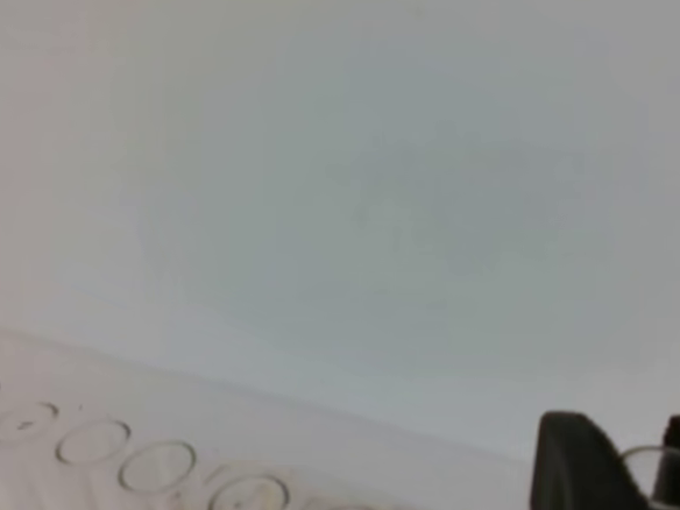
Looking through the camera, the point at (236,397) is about sixteen inches away.
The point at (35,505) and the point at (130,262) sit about six inches from each other.
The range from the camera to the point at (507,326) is fourteen inches.
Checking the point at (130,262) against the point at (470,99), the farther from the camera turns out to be the point at (130,262).
